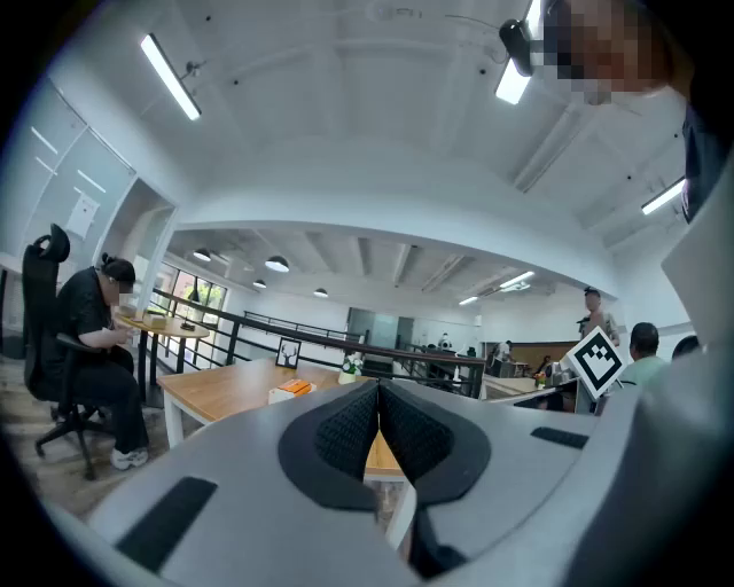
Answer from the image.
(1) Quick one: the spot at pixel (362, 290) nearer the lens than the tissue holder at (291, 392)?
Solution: no
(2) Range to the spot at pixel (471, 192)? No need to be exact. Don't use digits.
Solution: one hundred ninety-one centimetres
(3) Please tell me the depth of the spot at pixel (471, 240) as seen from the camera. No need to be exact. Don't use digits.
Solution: one hundred seventy-two centimetres
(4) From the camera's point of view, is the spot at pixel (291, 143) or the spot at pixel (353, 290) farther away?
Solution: the spot at pixel (353, 290)
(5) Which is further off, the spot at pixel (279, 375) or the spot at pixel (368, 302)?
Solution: the spot at pixel (368, 302)
